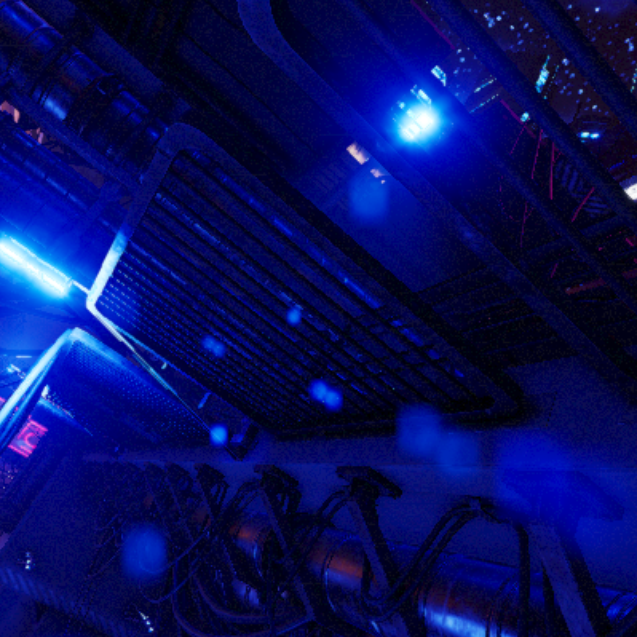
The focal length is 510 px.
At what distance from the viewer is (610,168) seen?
3838cm

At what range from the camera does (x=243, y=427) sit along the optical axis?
568 cm

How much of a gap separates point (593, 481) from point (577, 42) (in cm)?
184

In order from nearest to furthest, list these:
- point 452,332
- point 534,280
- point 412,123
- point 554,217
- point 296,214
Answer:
point 554,217 → point 534,280 → point 296,214 → point 452,332 → point 412,123

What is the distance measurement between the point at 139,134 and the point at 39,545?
579 inches

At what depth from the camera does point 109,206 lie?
1039 cm

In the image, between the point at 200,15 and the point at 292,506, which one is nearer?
the point at 292,506

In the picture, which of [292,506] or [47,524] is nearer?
[292,506]

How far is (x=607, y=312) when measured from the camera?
1134cm

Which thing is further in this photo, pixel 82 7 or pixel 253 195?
pixel 253 195

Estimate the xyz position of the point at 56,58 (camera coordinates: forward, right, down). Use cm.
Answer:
(965, -498, -486)

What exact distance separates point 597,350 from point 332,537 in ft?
12.8

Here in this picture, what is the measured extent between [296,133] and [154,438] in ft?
22.0

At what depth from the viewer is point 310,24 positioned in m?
9.03

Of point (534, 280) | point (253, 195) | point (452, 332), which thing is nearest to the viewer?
point (534, 280)

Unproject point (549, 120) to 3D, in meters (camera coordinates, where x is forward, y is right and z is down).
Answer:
(1.55, 0.62, -0.53)

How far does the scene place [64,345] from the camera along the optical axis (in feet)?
19.3

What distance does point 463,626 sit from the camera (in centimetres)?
346

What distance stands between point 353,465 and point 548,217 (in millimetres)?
2454

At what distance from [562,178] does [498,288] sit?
319 cm

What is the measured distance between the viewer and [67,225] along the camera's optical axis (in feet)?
29.9

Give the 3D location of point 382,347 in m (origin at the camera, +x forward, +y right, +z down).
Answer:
(2.88, 0.34, 0.17)

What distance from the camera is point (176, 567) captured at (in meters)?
9.33
